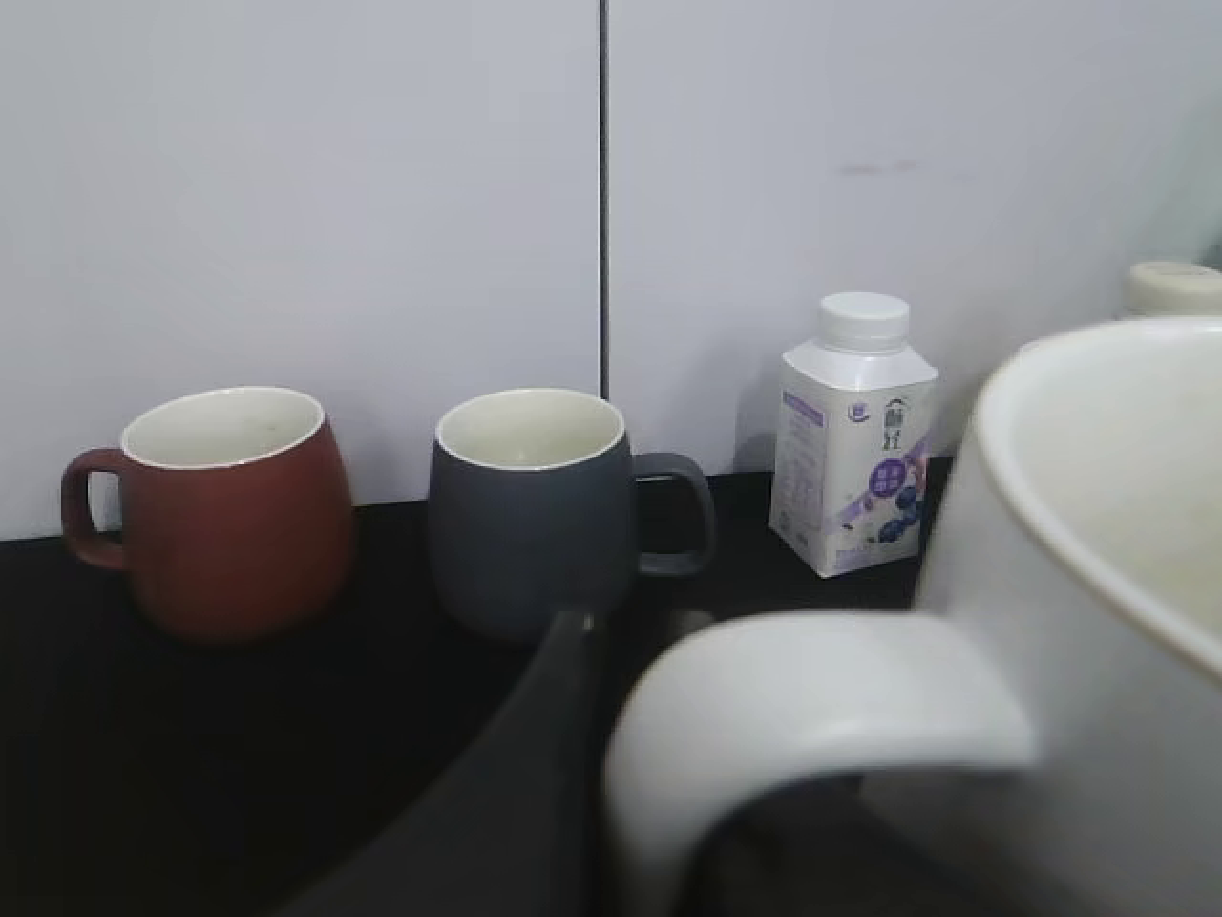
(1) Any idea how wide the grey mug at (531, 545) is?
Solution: about 11 cm
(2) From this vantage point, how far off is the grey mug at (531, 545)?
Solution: about 37 cm
